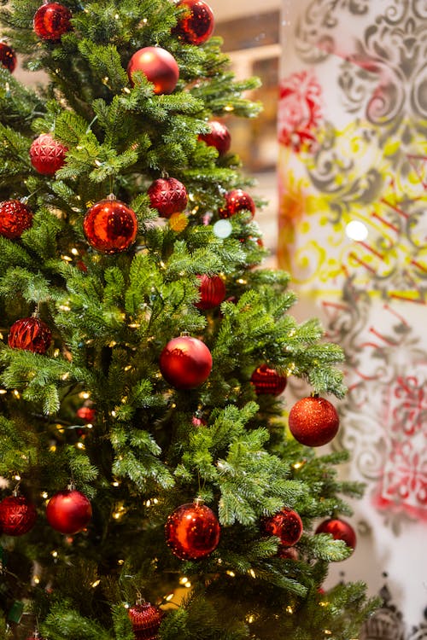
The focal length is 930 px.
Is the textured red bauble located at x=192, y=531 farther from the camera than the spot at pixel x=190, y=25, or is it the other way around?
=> That would be the spot at pixel x=190, y=25.
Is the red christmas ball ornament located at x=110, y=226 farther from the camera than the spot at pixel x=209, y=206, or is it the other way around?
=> That would be the spot at pixel x=209, y=206.
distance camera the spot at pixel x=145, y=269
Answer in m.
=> I'd say 1.40 m.
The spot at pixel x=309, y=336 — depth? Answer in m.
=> Its depth is about 1.51 m.
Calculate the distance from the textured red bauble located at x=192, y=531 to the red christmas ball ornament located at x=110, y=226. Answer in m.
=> Just about 0.46 m.
